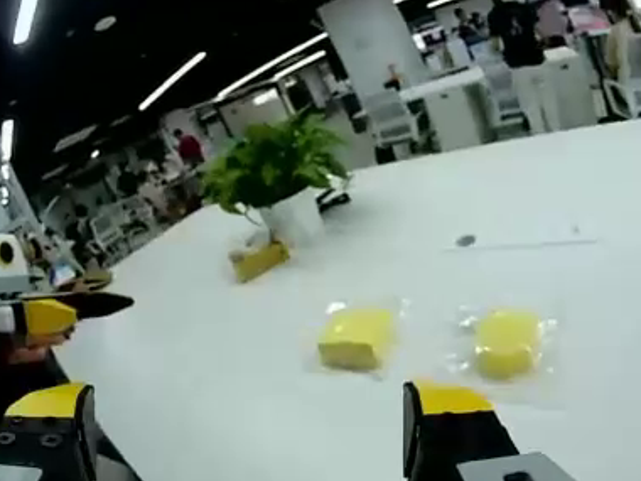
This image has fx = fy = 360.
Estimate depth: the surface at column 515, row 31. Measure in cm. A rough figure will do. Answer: 204 cm
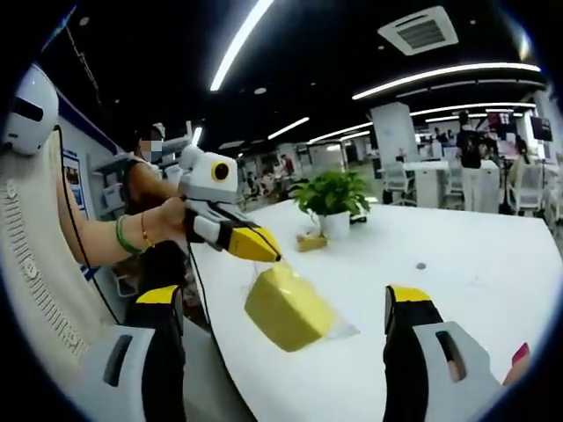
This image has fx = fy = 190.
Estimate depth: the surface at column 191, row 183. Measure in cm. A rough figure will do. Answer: 22 cm
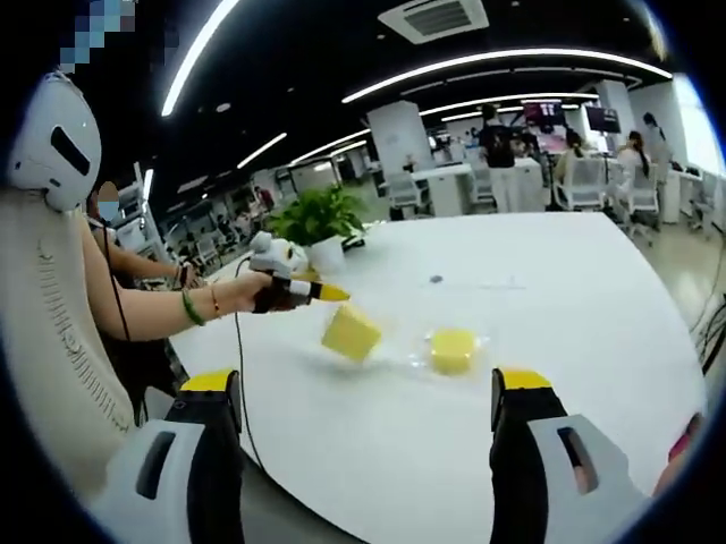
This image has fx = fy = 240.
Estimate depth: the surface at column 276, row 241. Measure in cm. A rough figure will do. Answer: 41 cm
